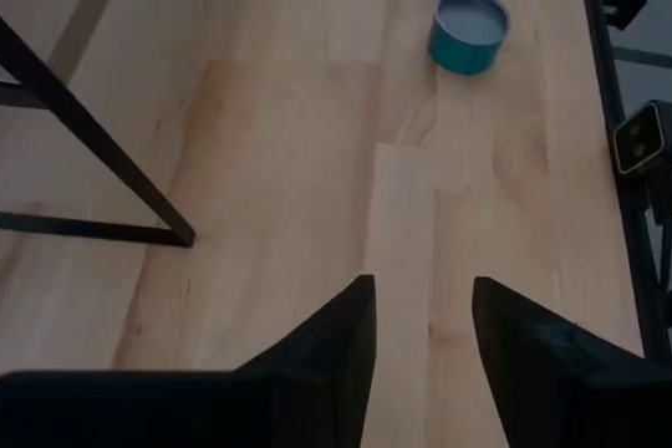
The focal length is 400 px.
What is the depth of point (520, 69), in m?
0.359
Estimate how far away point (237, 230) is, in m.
0.269
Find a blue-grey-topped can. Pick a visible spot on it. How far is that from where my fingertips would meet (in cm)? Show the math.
Where the fingertips would meet: at (431, 298), depth: about 11.0 cm
Blue-grey-topped can: at (472, 20), depth: about 33.8 cm
Ahead = object depth - fingertip depth = 33.8 - 11.0 = 22.8 cm
Right of the fingertips: about 5.6 cm
Down from the fingertips: about -19.4 cm
Distance = sqrt(ahead^2 + right^2 + down^2) = sqrt(22.8^2 + 5.6^2 + (-19.4)^2) = 30.5 cm
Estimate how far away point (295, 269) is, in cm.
26.4
